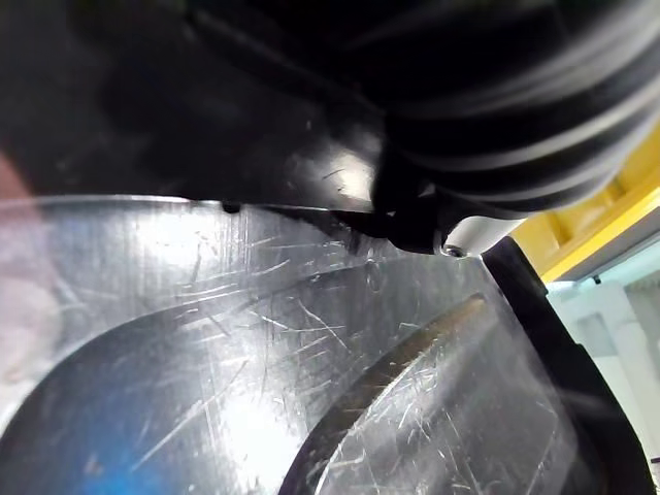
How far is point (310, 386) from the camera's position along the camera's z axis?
101 mm

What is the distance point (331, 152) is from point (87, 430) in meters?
0.100

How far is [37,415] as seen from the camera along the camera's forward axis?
2.84 inches

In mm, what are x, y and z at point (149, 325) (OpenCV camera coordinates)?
(-54, 19, 90)

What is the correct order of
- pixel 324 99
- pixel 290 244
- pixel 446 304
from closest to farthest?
pixel 324 99 < pixel 290 244 < pixel 446 304

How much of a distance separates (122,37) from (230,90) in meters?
0.026

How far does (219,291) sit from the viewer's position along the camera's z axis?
3.81 inches

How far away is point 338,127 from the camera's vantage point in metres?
0.094

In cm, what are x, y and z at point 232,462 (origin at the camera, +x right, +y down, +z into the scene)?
(-3.0, 5.9, 9.0)

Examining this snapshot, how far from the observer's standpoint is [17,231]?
7.0 centimetres

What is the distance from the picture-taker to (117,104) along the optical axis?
79 mm

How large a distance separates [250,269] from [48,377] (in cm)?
5.4

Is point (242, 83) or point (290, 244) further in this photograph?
point (290, 244)

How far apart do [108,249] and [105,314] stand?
17 mm

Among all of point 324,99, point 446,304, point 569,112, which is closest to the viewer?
point 569,112

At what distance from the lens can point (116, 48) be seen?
0.073 meters

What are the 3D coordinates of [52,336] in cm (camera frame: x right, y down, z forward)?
(-6.8, 1.9, 7.4)

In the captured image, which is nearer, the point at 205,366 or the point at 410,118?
the point at 410,118

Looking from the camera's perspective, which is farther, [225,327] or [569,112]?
[225,327]

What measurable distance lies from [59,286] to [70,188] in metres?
0.023

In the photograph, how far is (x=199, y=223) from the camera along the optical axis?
0.304 feet

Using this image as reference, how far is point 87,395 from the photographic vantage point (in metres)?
0.078
